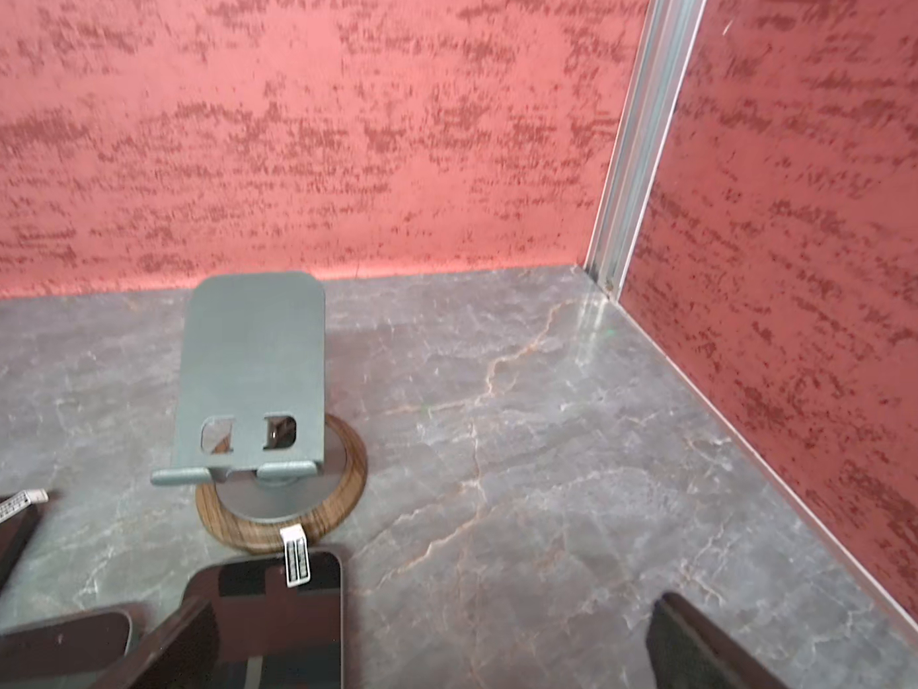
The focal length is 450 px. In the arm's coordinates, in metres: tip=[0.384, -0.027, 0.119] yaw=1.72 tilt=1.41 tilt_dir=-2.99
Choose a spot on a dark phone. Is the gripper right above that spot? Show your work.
Dark phone: at (273, 687)
Spot straight below the gripper: below the image
Error right in the image ≈ -0.060 m
Error up in the image ≈ 0.027 m
Image right, in the arm's axes = (cos(yaw), sin(yaw)) = (cos(1.72), sin(1.72)) = (-0.149, 0.989)
Image up, in the arm's axes = (-sin(yaw), cos(yaw)) = (-0.989, -0.149)
Move = error right × image right + error up × image up = -0.060 × (-0.149, 0.989) + 0.027 × (-0.989, -0.149) = (-0.018, -0.063) m
New position = tip + move = (0.384, -0.027) + (-0.018, -0.063) = (0.366, -0.090) m
Length of the move = √((-0.018)² + (-0.063)²) = 0.066 m
Lined up (within 0.02 m)? 0.066 ≥ 0.02, so no
